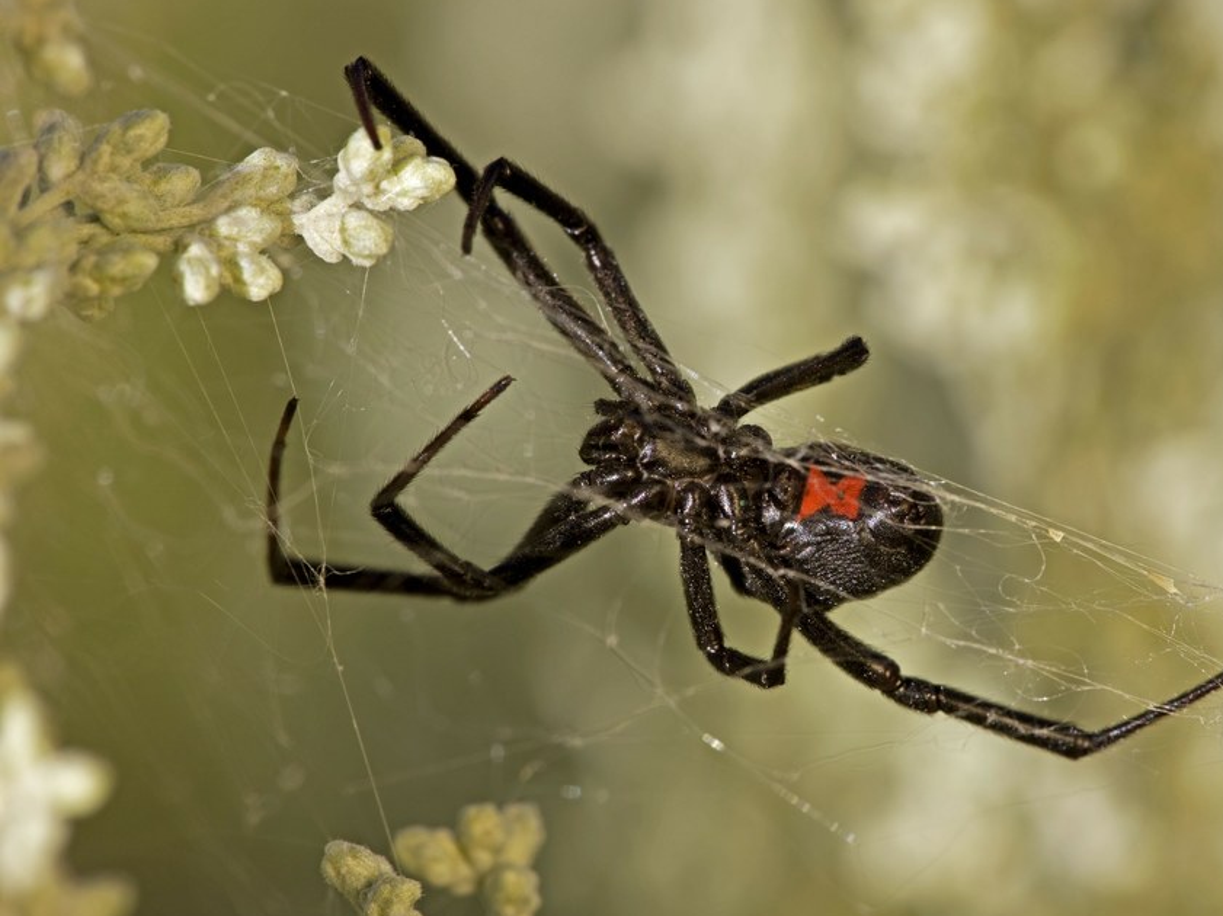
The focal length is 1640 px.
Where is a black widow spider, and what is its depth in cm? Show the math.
Pixel: (690, 481)
Opposite edges: (348, 80), (1121, 734)
Apparent span = √((1121 − 348)² + (734 − 80)²) = 1013 px
Real span ≈ 3.4 cm
Depth = focal length × real span / apparent span = 1640 × 3.4 / 1013 = 5.5 cm
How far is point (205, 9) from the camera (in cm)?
6.3
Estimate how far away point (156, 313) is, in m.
0.053
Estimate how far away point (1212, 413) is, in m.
0.061
